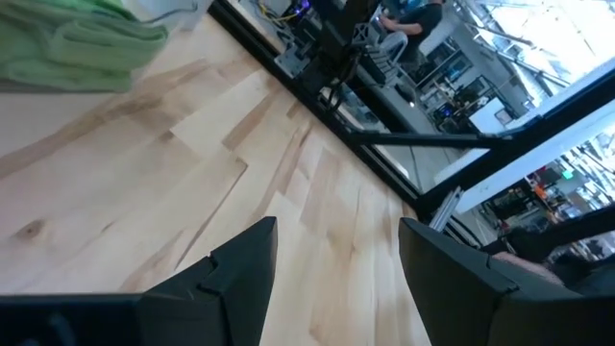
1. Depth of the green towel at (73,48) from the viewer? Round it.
Approximately 9 in.
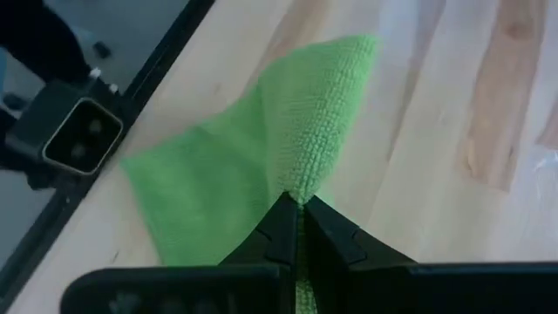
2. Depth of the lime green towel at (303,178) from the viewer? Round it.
Approximately 4 in.
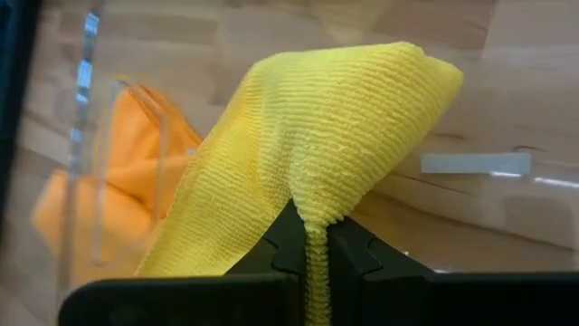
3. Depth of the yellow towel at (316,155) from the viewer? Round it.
Approximately 3 in.
